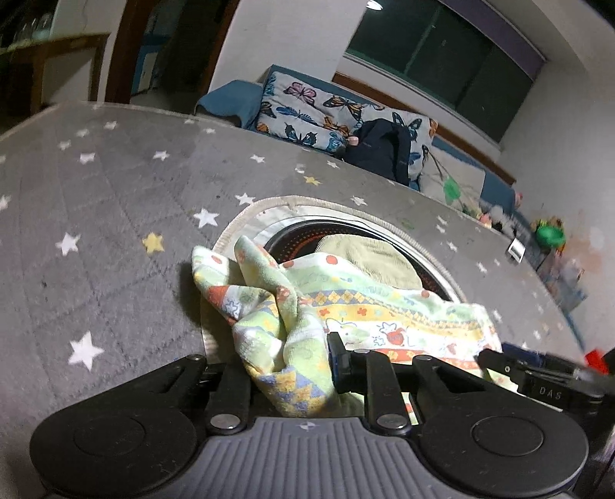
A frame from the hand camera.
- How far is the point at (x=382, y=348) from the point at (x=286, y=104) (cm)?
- 156.4 centimetres
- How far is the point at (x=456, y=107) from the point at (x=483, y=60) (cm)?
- 63.2 centimetres
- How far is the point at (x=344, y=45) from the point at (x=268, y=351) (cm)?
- 194.0 centimetres
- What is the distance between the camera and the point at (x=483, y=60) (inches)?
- 69.0 inches
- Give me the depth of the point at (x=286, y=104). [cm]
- 139.0 centimetres
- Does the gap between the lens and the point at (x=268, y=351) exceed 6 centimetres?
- yep
